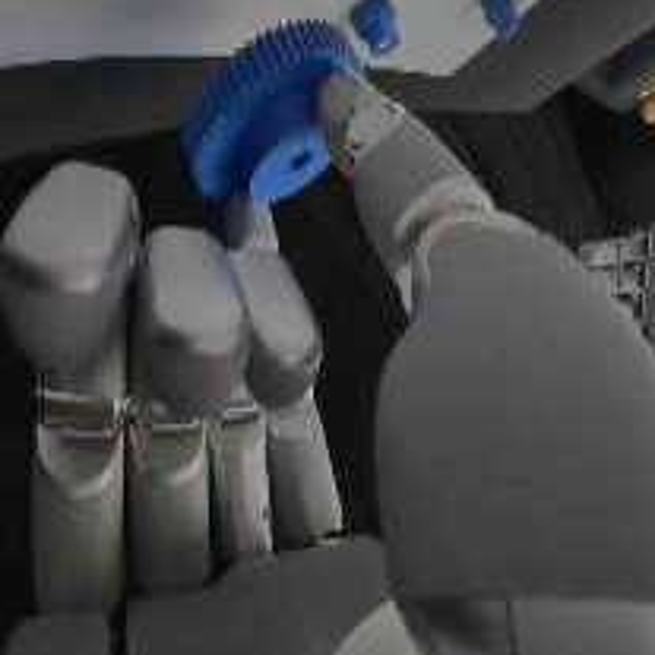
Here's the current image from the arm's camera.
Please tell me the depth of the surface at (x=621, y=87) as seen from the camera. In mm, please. 1048 millimetres
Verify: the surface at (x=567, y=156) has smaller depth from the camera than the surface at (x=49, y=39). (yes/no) no
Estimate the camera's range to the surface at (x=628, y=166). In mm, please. 2133 millimetres
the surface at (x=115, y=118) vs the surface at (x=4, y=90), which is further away the surface at (x=115, y=118)
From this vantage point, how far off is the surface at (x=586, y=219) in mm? 2002 millimetres
